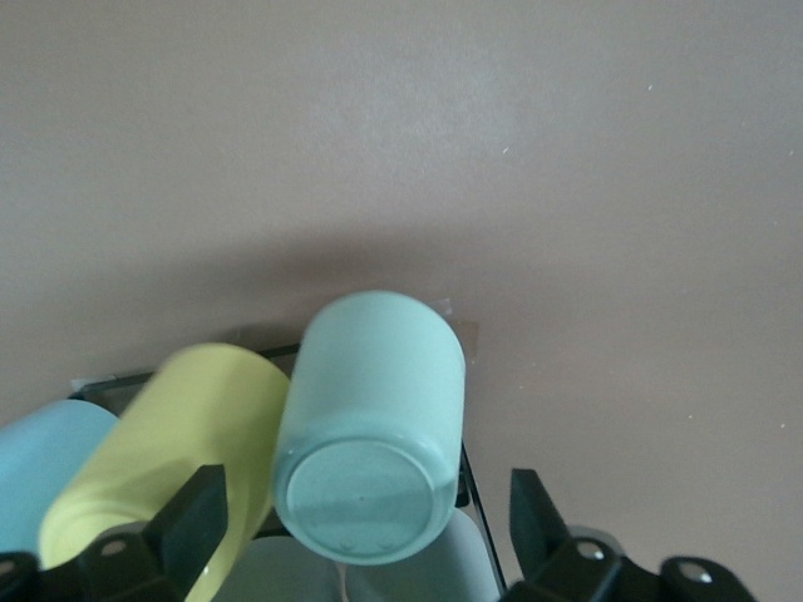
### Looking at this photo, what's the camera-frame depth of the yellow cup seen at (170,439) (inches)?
about 6.7 inches

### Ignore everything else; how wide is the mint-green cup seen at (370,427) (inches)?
about 2.5 inches

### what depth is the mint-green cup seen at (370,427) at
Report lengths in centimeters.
about 15.2 centimeters

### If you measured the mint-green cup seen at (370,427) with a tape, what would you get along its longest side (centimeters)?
about 10.2 centimeters

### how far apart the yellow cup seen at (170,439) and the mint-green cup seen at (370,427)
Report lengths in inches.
about 2.9 inches

